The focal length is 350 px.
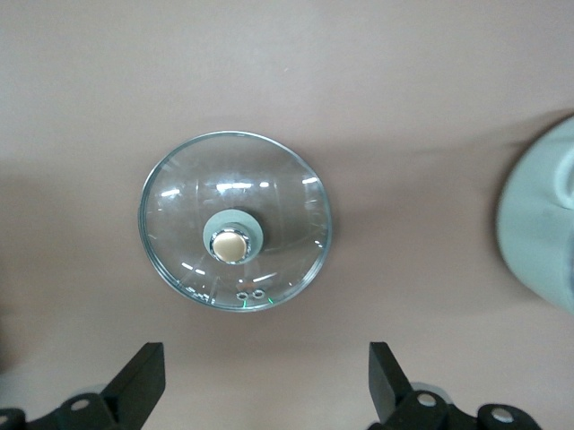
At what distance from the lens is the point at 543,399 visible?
0.54 m

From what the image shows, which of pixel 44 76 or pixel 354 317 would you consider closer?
pixel 44 76

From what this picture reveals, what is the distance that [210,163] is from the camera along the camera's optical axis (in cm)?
41.2

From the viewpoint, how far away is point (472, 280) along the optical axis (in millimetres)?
468

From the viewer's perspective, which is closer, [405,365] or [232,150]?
[232,150]

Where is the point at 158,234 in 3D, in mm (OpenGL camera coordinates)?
(-166, -19, -439)

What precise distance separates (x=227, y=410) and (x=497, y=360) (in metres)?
0.41

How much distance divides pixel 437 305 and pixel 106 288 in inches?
17.77

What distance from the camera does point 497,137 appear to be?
0.41 m

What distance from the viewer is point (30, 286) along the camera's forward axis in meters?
0.46

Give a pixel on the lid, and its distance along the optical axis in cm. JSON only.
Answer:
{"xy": [235, 220], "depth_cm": 40.3}

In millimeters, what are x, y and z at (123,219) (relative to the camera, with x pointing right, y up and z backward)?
(-208, -1, -433)

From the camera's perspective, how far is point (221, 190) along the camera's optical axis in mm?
422

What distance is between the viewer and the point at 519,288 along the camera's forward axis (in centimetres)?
47.3

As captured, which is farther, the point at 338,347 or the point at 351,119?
the point at 338,347

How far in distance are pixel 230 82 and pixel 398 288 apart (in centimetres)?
33.7

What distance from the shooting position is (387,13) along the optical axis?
365mm

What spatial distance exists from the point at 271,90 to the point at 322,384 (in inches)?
16.60
